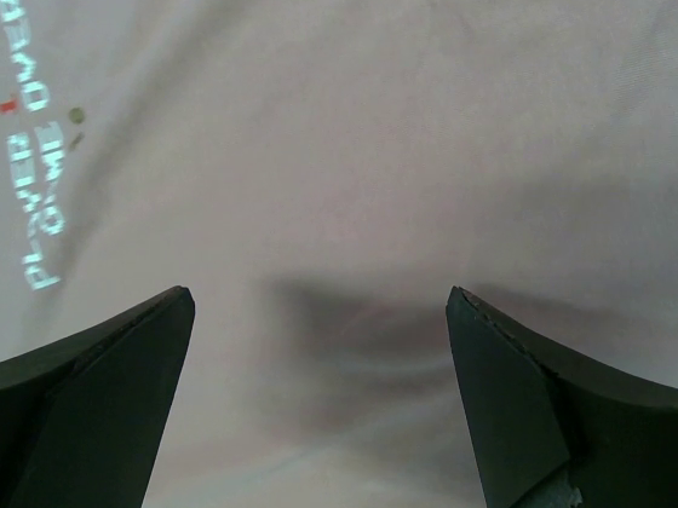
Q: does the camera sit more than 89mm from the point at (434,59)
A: Yes.
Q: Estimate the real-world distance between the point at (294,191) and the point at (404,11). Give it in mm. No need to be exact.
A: 74mm.
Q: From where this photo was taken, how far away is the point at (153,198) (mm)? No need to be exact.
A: 205mm.
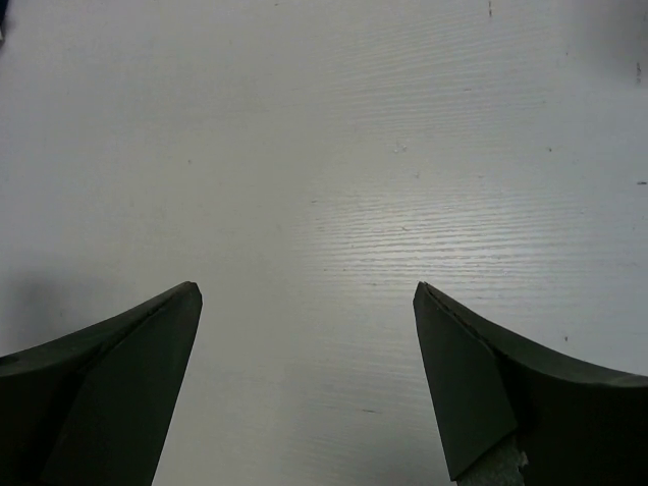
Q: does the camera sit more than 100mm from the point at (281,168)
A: Yes.
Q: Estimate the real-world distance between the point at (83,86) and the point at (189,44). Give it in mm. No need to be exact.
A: 142mm.
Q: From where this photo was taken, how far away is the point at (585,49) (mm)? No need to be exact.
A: 249mm.
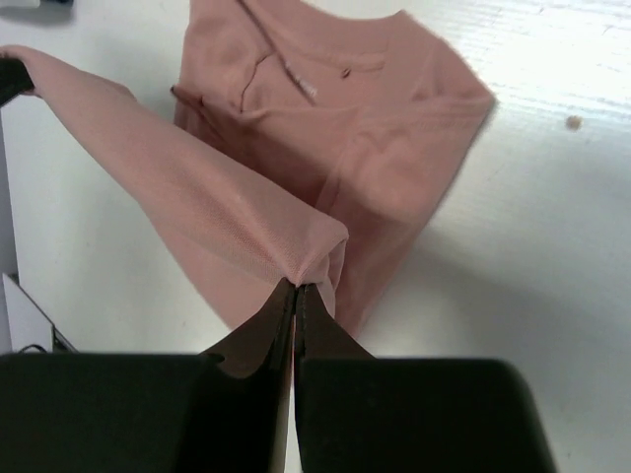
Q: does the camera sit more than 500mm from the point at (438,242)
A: No.
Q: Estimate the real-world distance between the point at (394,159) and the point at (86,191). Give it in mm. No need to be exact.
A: 410mm.
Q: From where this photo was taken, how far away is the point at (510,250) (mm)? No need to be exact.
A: 207mm.
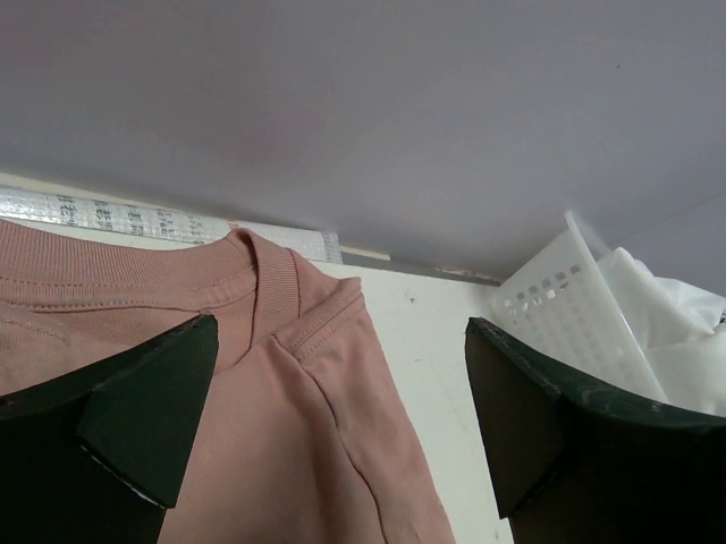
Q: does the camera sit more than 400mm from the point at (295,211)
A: No.
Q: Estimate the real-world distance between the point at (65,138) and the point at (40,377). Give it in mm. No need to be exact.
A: 84mm.
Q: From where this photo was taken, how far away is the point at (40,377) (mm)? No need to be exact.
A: 127mm.
